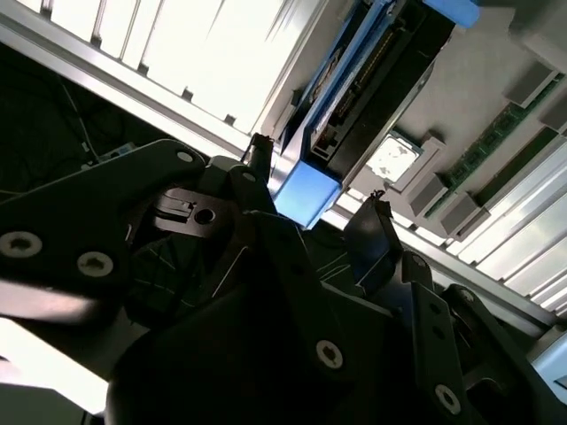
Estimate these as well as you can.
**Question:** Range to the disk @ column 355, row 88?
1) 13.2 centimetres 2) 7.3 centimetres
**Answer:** 1

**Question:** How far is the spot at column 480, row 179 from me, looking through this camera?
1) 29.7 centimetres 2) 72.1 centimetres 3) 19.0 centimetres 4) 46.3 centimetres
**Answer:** 1

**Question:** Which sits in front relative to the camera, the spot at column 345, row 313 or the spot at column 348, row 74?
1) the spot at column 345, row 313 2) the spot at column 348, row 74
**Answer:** 1

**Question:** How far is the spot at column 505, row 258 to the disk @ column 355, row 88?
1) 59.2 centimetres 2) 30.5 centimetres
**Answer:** 2

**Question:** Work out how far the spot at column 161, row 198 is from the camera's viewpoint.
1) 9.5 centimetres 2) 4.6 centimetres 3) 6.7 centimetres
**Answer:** 1

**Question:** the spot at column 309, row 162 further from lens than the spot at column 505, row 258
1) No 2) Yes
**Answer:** 1

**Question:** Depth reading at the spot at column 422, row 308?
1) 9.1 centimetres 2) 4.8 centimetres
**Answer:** 1

